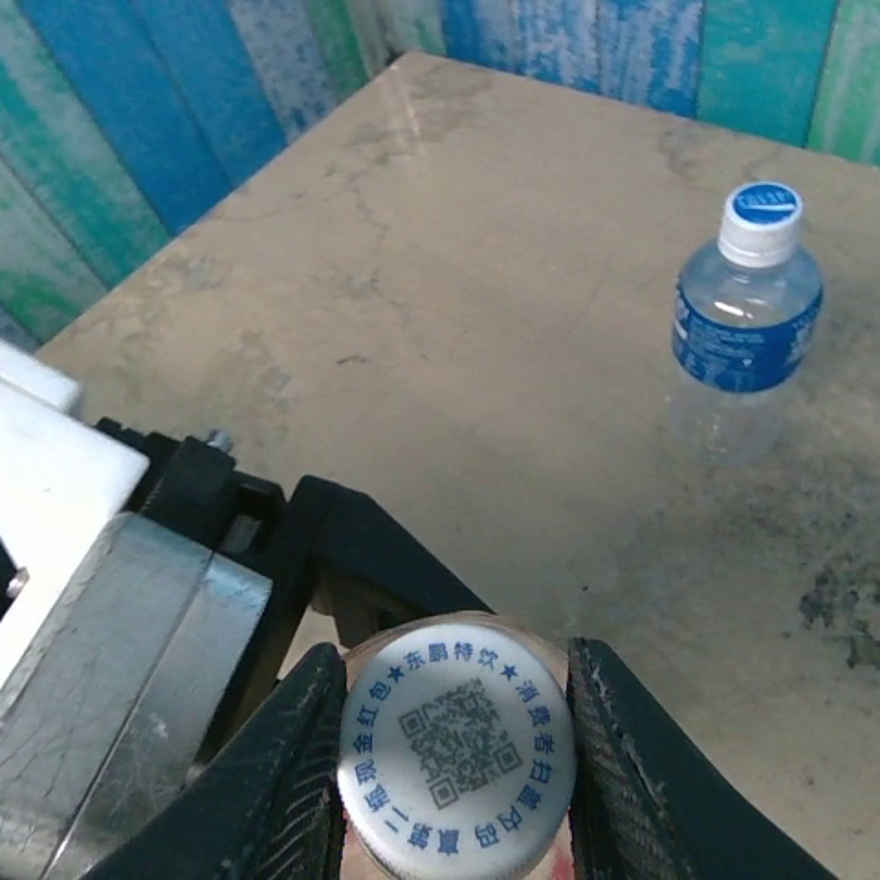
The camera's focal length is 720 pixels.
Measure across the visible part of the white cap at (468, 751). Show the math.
True size ≈ 2.1 cm
Opposite edges: (341, 751), (572, 751)
Size in pixels = 572 − 341 = 231 px
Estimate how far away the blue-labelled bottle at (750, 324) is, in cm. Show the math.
True size ≈ 6.1 cm
Opposite edges: (677, 306), (811, 339)
Size in pixels = √((811 − 677)² + (339 − 306)²) = 138 px
Depth = focal length × true size / size in pixels = 720 × 6.1 / 138 = 31.8 cm
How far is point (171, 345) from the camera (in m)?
0.568
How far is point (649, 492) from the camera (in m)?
0.406
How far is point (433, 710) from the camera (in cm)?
8.1
